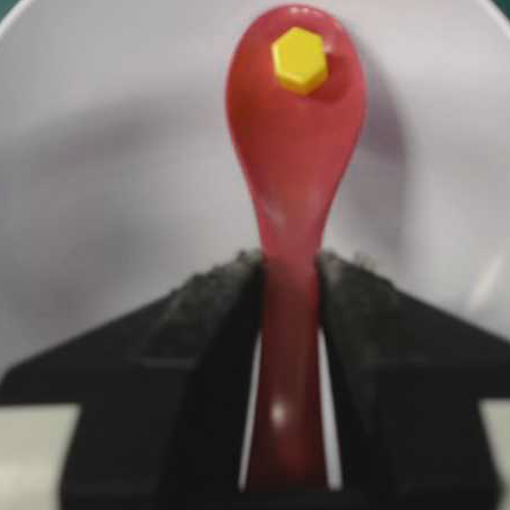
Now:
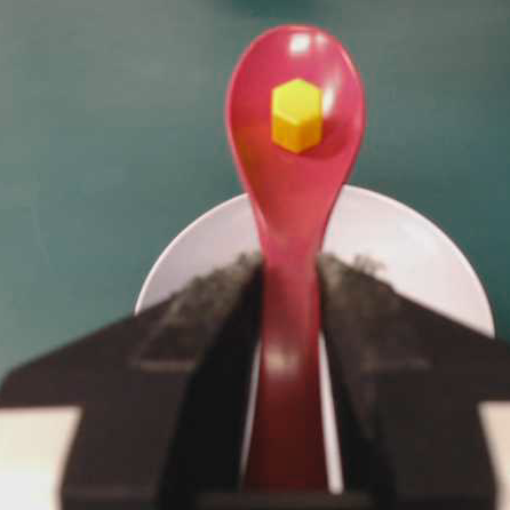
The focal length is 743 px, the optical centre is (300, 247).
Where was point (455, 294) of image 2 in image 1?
[497, 121]
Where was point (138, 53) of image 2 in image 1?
out of view
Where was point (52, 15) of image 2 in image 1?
out of view
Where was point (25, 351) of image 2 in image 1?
out of view
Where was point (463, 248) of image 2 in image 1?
out of view
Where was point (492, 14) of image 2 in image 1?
out of view
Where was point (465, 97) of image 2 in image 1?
out of view
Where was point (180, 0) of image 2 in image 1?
out of view
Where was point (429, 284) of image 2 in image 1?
[452, 94]
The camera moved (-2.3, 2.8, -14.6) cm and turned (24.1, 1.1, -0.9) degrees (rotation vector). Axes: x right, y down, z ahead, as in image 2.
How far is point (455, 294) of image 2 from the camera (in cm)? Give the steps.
Same point in image 1: (497, 121)
Lens distortion: small
With the camera's turn undone = (497, 121) rotated by (-24.1, -1.1, 0.9) degrees = (485, 442)
Parallax in y = 442 - 294 = 148 px
Pixels from centre = 442 - 247 = 195 px
Depth = (focal length * move down - pixels from centre * move ahead) / parallax = (743 * 2.8 - 195 * (-14.6)) / 148 = (2080.4 - (-2847)) / 148 = 4927.4 / 148 = 33.3 cm
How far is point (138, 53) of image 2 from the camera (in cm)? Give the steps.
Same point in image 1: out of view, so can't triangulate
Estimated depth: about 50.1 cm
